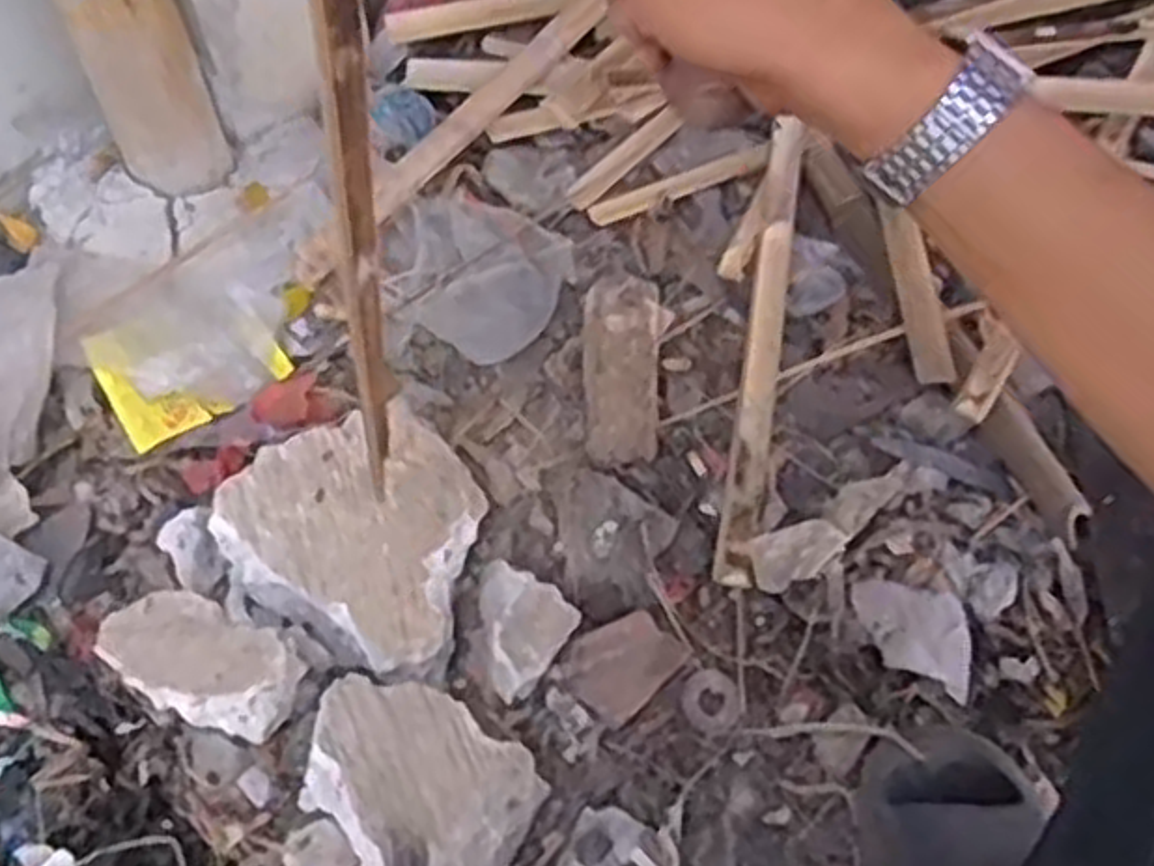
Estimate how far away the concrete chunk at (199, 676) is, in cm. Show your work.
Endpoints: (103, 618), (293, 707)
Actual span ~ 15.3 cm
Span in the image = sqrt((293 - 103)**2 + (707 - 618)**2) = 210 px
Focal length ~ 1220 px
Distance = focal length * actual span / span in the image = 1220 * 15.3 / 210 = 88.9 cm
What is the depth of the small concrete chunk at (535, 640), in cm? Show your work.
Endpoints: (507, 562), (507, 704)
Actual span ~ 10.4 cm
Span in the image = 704 - 562 = 142 px
Distance = focal length * actual span / span in the image = 1220 * 10.4 / 142 = 89.4 cm
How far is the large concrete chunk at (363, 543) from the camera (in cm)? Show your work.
Endpoints: (259, 451), (450, 643)
Actual span ~ 21.2 cm
Span in the image = sqrt((450 - 259)**2 + (643 - 451)**2) = 271 px
Distance = focal length * actual span / span in the image = 1220 * 21.2 / 271 = 95.4 cm
